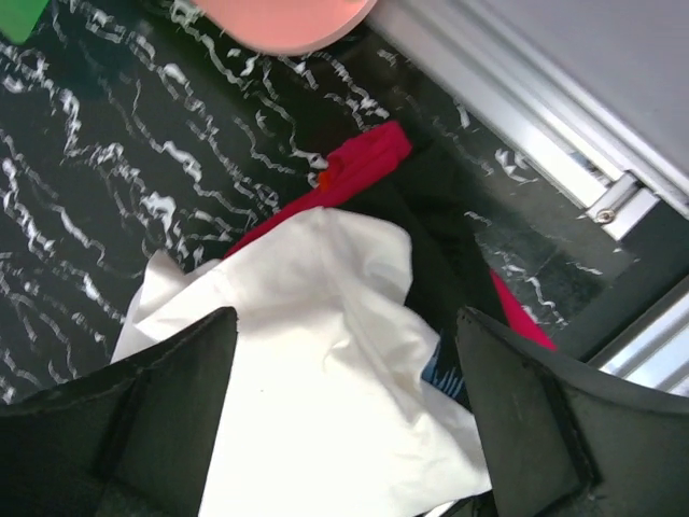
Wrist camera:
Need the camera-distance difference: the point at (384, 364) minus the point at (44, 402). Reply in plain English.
Estimated 6.3 in.

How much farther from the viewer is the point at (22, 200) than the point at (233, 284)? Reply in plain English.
8.0 in behind.

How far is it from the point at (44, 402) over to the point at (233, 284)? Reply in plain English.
Roughly 7.3 in.

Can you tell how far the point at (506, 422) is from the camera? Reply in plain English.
It's 4.1 in away.

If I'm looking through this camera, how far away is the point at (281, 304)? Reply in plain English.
Looks like 9.5 in.

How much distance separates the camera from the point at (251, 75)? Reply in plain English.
Approximately 15.3 in.

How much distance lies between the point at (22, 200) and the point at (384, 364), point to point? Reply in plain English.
approx 18.1 in

